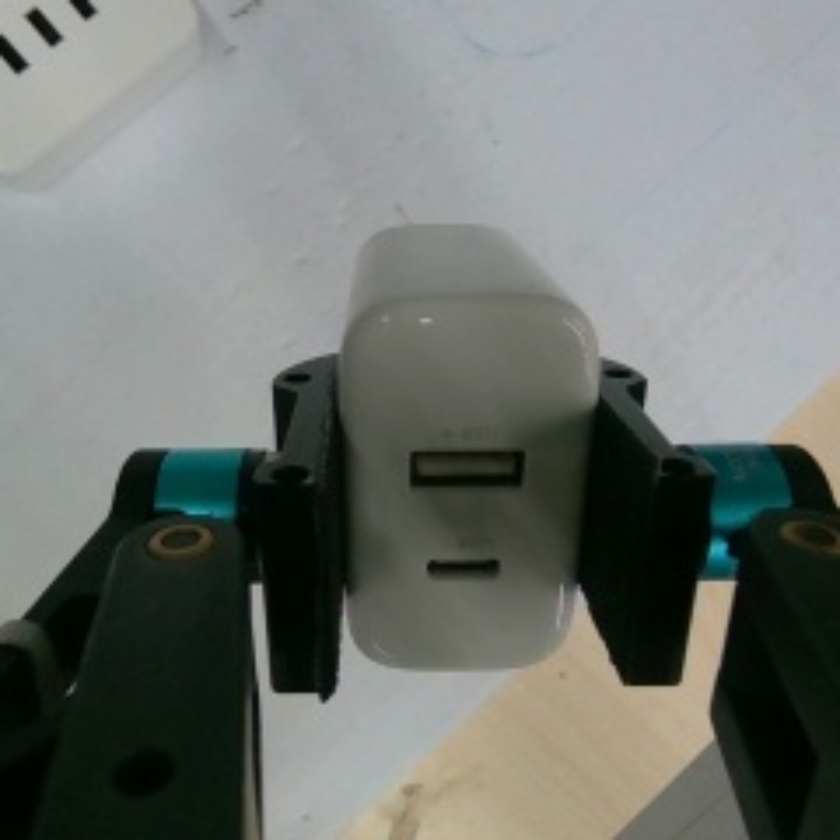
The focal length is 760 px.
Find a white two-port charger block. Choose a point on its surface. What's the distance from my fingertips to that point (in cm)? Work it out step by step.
Where the fingertips would meet: at (437, 463), depth ≈ 11.2 cm
White two-port charger block: at (467, 376), depth ≈ 9.2 cm
Forward = object depth - fingertip depth = 9.2 - 11.2 = -2.0 cm
Right of the fingertips ≈ 0.2 cm
Down from the fingertips ≈ -1.2 cm
Straight-line distance = √(forward² + right² + down²) = √((-2.0)² + 0.2² + (-1.2)²) = 2.3 cm
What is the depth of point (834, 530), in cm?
7.4
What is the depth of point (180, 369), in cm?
29.0
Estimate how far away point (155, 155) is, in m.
0.279
